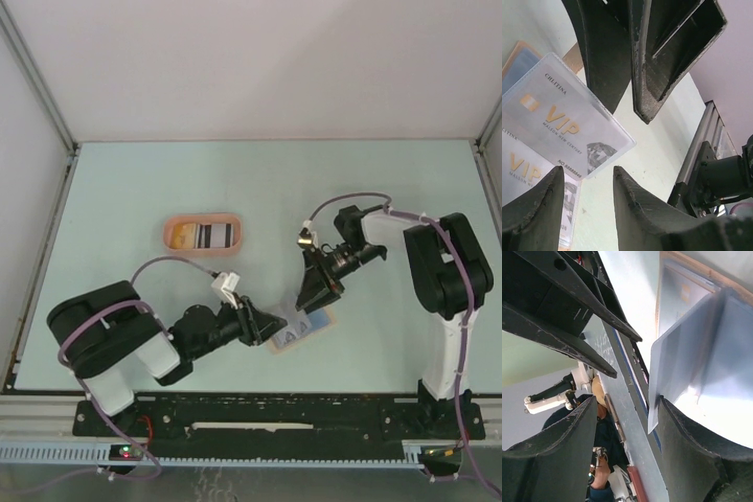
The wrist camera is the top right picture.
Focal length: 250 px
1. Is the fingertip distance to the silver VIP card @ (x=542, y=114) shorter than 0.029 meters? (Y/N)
N
